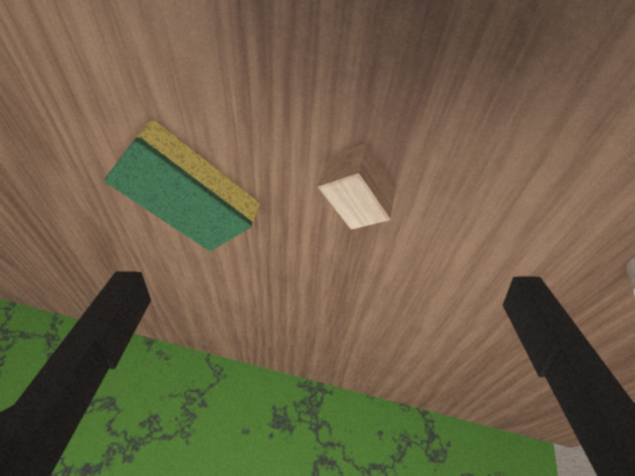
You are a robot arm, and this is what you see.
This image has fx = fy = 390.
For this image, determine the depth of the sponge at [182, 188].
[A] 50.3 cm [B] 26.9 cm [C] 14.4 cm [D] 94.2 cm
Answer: [B]
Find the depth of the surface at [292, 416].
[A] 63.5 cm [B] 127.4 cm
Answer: [A]
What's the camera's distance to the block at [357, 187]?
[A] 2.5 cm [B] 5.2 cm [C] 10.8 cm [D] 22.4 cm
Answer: [D]
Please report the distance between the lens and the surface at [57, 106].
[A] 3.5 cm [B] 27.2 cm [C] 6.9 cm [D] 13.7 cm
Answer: [B]
